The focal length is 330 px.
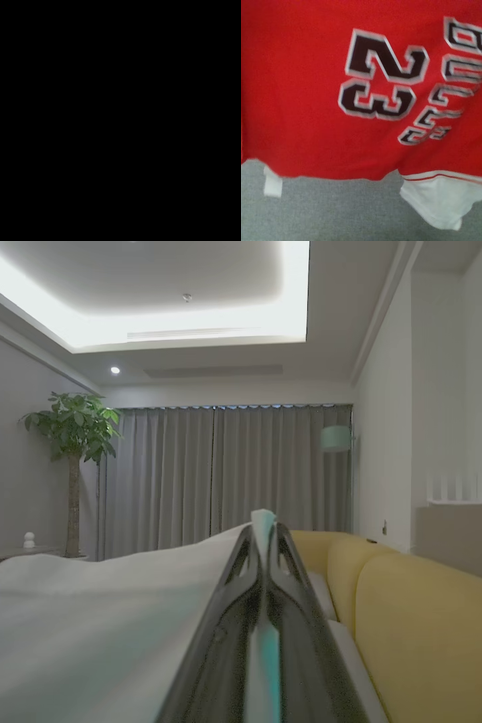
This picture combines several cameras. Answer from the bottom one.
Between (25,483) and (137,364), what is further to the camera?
(137,364)

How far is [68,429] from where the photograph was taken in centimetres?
312.4

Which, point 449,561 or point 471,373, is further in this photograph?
point 471,373

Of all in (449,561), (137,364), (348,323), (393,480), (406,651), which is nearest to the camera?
(406,651)

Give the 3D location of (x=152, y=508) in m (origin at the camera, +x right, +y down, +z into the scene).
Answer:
(-1.034, 0.316, 3.926)

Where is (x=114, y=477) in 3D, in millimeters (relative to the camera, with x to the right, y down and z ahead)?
(-1497, -51, 4027)

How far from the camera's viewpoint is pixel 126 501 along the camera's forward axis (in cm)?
397.7

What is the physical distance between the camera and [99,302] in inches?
110.79

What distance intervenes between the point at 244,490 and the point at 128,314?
1.997 metres

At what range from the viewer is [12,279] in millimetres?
2536

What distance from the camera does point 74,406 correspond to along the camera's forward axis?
316.2 cm

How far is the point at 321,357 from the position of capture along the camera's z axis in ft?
10.586

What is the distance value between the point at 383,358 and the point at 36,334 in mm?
2900

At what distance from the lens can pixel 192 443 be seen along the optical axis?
391.8cm

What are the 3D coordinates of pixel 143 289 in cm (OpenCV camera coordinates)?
(-72.2, -143.5, 260.7)

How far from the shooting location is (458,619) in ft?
1.871

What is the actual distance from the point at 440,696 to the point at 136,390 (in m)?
4.077

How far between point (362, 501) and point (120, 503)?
8.969ft

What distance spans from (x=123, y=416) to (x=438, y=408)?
341.9 cm

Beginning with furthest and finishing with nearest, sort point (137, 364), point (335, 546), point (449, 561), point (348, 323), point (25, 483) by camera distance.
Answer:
point (137, 364) > point (25, 483) > point (348, 323) > point (335, 546) > point (449, 561)

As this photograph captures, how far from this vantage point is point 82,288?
2630mm

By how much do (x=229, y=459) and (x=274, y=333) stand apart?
4.660 feet

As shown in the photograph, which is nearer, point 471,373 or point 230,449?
point 471,373
